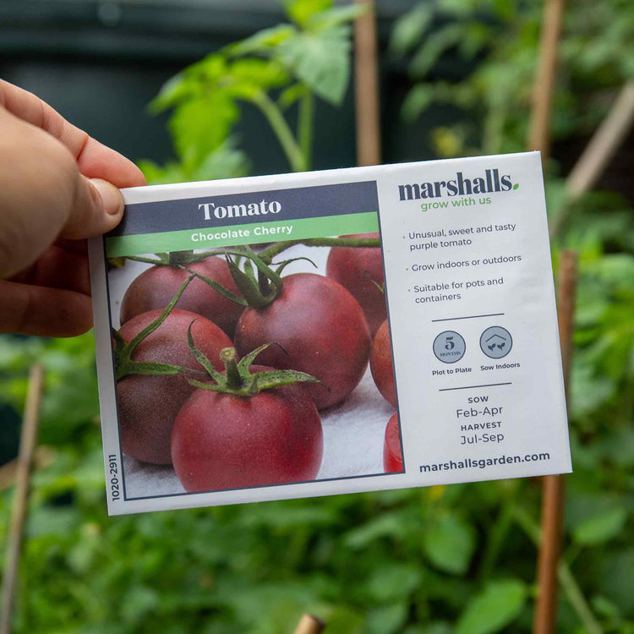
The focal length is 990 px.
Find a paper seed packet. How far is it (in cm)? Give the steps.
Pixel: (330, 336)
Endpoints: (100, 366), (553, 305)
Apparent span = √((553 - 100)² + (366 - 305)²) = 457 px
Real span ≈ 15.1 cm
Distance = focal length · real span / apparent span = 990 · 15.1 / 457 = 32.7 cm
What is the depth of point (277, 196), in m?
0.323
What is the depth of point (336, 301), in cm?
33.1
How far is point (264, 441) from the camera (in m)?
0.331
